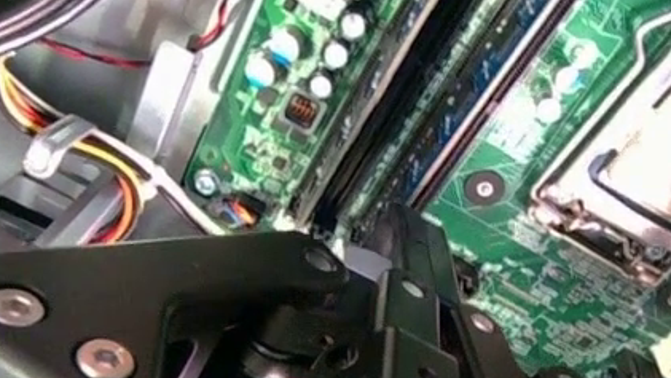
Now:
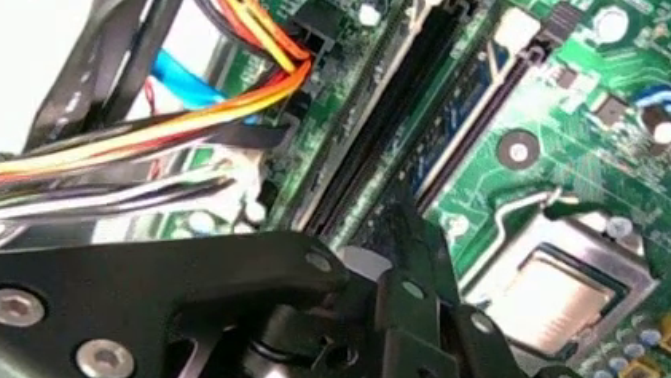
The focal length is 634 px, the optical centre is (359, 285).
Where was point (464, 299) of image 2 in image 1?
[584, 150]
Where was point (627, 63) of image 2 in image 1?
out of view
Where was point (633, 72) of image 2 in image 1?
out of view
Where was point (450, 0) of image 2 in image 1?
out of view
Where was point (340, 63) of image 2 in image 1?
out of view
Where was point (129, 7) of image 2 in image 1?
out of view
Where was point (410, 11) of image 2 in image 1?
out of view
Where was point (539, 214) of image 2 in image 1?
out of view
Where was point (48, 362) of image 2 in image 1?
on the gripper
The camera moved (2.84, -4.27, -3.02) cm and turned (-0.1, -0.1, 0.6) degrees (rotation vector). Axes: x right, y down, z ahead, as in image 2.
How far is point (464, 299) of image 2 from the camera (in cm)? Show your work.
In image 1: (584, 150)
Lens distortion: small
With the camera's turn undone = (584, 150) rotated by (0.1, 0.1, -0.6) degrees = (584, 146)
Disparity in y = 146 - 299 = -153 px
Pixels from centre = 146 - 285 = -139 px
Depth = (focal length × move down - pixels from centre × move ahead) / disparity = (634 × (-4.27) - (-139) × (-3.02)) / (-153) = (-2707.18 - 419.78) / (-153) = -3126.96 / (-153) = 20.4 cm
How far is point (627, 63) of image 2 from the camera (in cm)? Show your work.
In image 1: out of view, so can't triangulate
Estimated depth ≈ 16.0 cm
